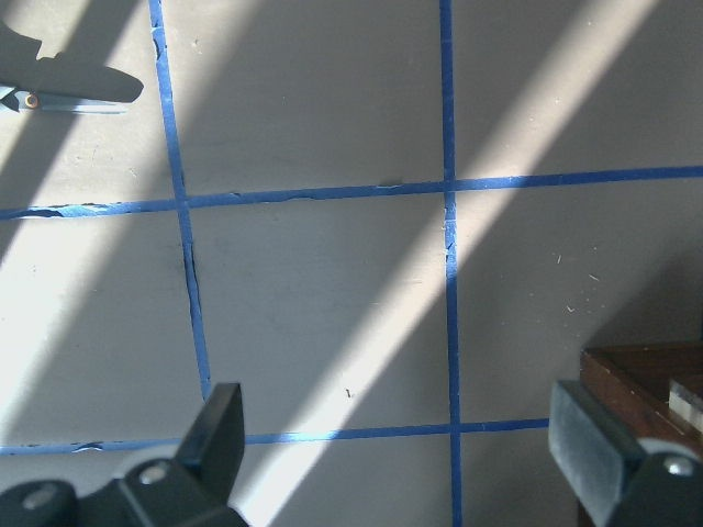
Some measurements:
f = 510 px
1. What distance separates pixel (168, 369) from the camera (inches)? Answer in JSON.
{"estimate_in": 19.3}
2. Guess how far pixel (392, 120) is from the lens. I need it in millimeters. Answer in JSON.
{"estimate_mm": 440}
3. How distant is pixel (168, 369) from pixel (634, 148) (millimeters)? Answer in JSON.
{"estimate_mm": 468}
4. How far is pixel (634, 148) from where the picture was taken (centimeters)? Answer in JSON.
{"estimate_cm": 44.5}
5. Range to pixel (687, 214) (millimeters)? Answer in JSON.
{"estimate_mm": 457}
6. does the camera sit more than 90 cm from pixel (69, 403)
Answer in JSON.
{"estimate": false}
